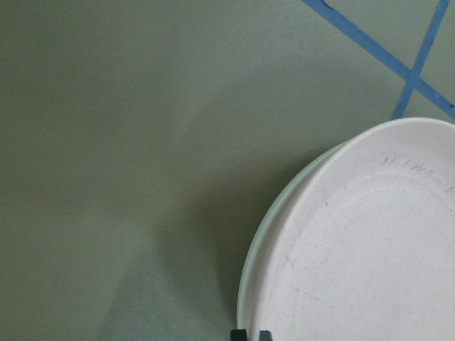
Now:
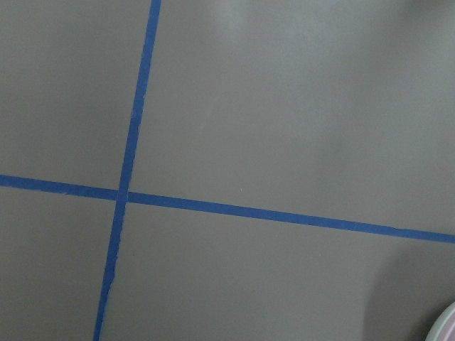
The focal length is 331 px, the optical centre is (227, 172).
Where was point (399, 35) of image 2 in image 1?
out of view
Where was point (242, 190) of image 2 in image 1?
out of view
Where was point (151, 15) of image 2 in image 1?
out of view
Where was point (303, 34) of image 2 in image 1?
out of view
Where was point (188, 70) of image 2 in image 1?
out of view
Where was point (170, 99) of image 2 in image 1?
out of view
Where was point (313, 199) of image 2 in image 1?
out of view
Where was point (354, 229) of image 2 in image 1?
out of view
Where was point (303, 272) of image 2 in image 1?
out of view
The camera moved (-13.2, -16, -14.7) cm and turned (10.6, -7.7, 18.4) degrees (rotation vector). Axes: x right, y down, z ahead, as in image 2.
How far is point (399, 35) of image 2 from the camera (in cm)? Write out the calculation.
Same point in image 1: out of view, so can't triangulate
Depth ≈ 40.8 cm
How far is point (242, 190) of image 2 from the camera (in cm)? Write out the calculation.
Same point in image 1: out of view, so can't triangulate
Depth ≈ 33.6 cm
